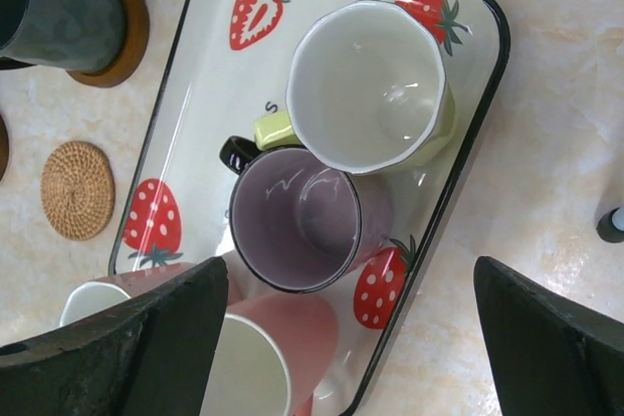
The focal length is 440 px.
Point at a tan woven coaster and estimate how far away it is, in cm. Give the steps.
Pixel: (78, 193)
Edges: (77, 142), (77, 240)
Span in the image = 240 - 142 = 98 px
Physical span ≈ 9.9 cm
Depth = focal length * physical span / span in the image = 440 * 9.9 / 98 = 44.4 cm
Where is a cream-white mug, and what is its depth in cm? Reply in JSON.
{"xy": [372, 108], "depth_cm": 32.4}
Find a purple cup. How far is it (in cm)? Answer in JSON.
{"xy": [309, 212], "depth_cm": 34.1}
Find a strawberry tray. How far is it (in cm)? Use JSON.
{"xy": [256, 2], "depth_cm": 35.6}
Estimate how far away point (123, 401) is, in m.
0.081
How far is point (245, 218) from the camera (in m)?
0.280
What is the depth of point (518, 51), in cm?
29.7
